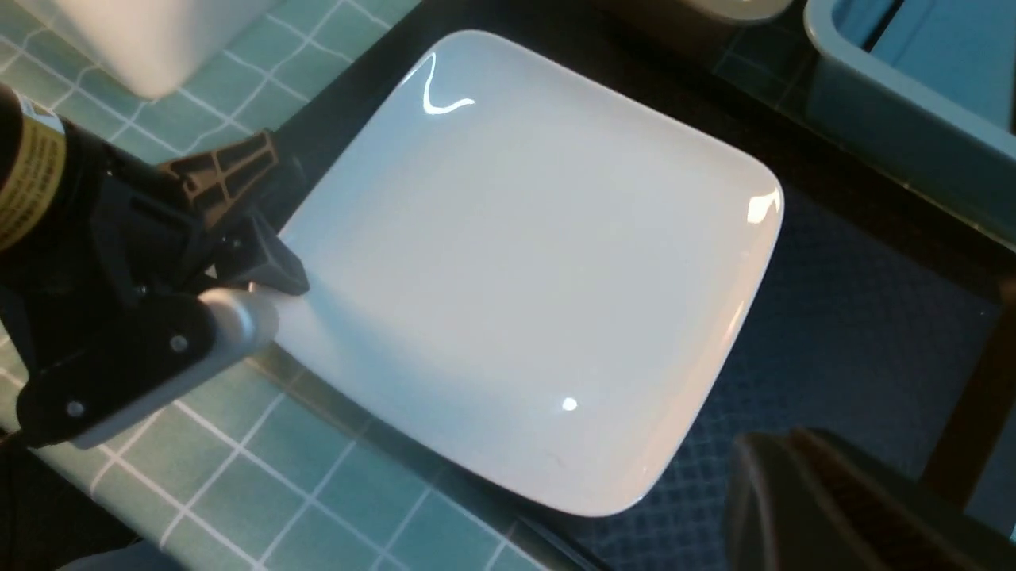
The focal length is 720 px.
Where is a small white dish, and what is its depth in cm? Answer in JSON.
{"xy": [530, 232], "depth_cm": 41.8}
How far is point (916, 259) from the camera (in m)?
0.441
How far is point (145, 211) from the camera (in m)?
0.273
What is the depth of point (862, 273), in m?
0.436
